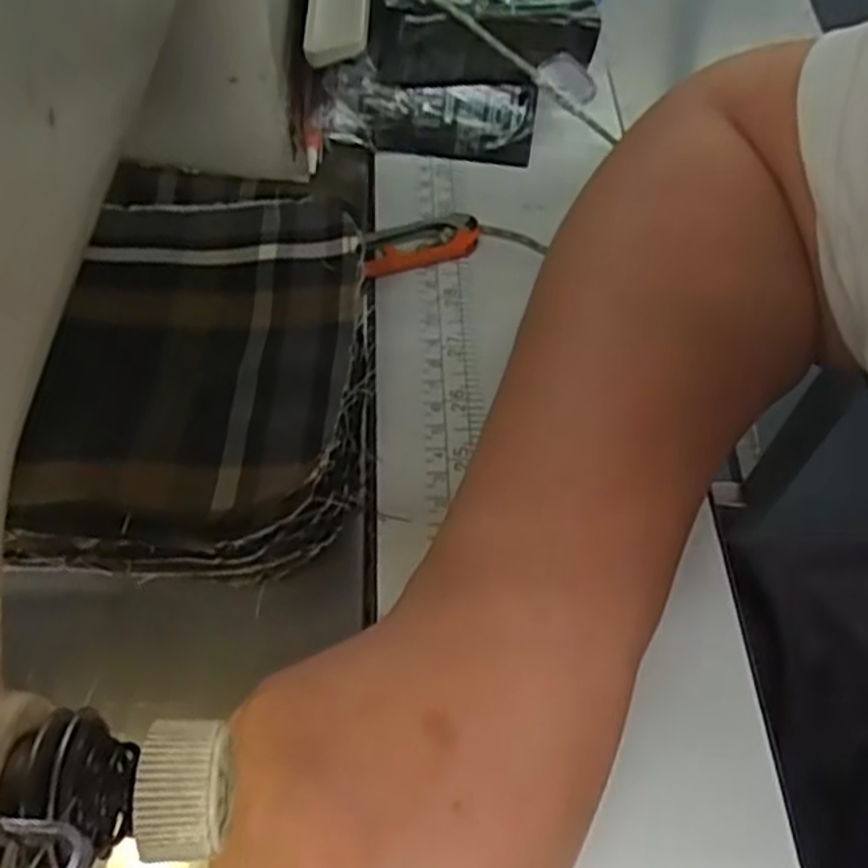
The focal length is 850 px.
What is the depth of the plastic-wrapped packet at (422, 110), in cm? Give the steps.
Endpoints: (313, 91), (534, 128)
Real size ~ 9.6 cm
Size in the image = sqrt((534 - 313)**2 + (128 - 91)**2) = 224 px
Distance from the camera = focal length * real size / size in the image = 850 * 9.6 / 224 = 36.4 cm
